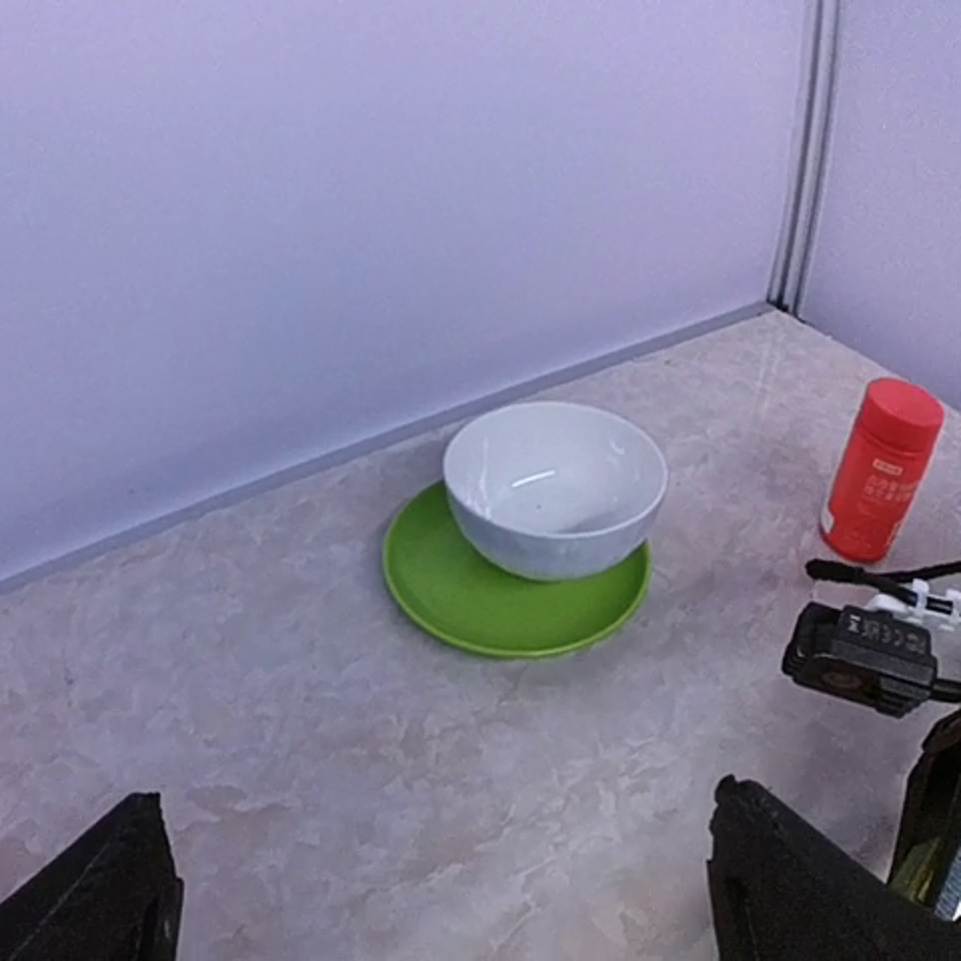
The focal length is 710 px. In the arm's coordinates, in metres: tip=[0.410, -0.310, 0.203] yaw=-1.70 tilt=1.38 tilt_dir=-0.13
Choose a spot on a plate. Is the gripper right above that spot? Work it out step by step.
Plate: pixel (481, 609)
Where the gripper would land: below the picture
Offset right in the picture ≈ 0.024 m
Offset up in the picture ≈ 0.215 m
Picture right, in the arm's axes = (cos(yaw), sin(yaw)) = (cos(-1.70), sin(-1.70)) = (-0.129, -0.992)
Picture up, in the arm's axes = (-sin(yaw), cos(yaw)) = (0.992, -0.129)
Move = offset right × picture right + offset up × picture up = 0.024 × (-0.129, -0.992) + 0.215 × (0.992, -0.129) = (0.210, -0.052) m
Goal = tip + move = (0.410, -0.310) + (0.210, -0.052) = (0.620, -0.362) m
Length of the move = √(0.210² + (-0.052)²) = 0.216 m
Lined up (within 0.02 m)? 0.216 ≥ 0.02, so no
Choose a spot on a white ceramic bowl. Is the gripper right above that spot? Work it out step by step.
White ceramic bowl: pixel (557, 485)
Where the gripper would land: below the picture
Offset right in the picture ≈ 0.071 m
Offset up in the picture ≈ 0.283 m
Picture right, in the arm's axes = (cos(yaw), sin(yaw)) = (cos(-1.70), sin(-1.70)) = (-0.129, -0.992)
Picture up, in the arm's axes = (-sin(yaw), cos(yaw)) = (0.992, -0.129)
Move = offset right × picture right + offset up × picture up = 0.071 × (-0.129, -0.992) + 0.283 × (0.992, -0.129) = (0.272, -0.107) m
Goal = tip + move = (0.410, -0.310) + (0.272, -0.107) = (0.682, -0.417) m
Length of the move = √(0.272² + (-0.107)²) = 0.292 m
Lined up (within 0.02 m)? 0.292 ≥ 0.02, so no
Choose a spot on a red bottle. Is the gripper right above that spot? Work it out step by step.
Red bottle: pixel (899, 419)
Where the gripper would land: below the picture
Offset right in the picture ≈ 0.259 m
Offset up in the picture ≈ 0.240 m
Picture right, in the arm's axes = (cos(yaw), sin(yaw)) = (cos(-1.70), sin(-1.70)) = (-0.129, -0.992)
Picture up, in the arm's axes = (-sin(yaw), cos(yaw)) = (0.992, -0.129)
Move = offset right × picture right + offset up × picture up = 0.259 × (-0.129, -0.992) + 0.240 × (0.992, -0.129) = (0.205, -0.288) m
Goal = tip + move = (0.410, -0.310) + (0.205, -0.288) = (0.615, -0.598) m
Length of the move = √(0.205² + (-0.288)²) = 0.354 m
Lined up (within 0.02 m)? 0.354 ≥ 0.02, so no
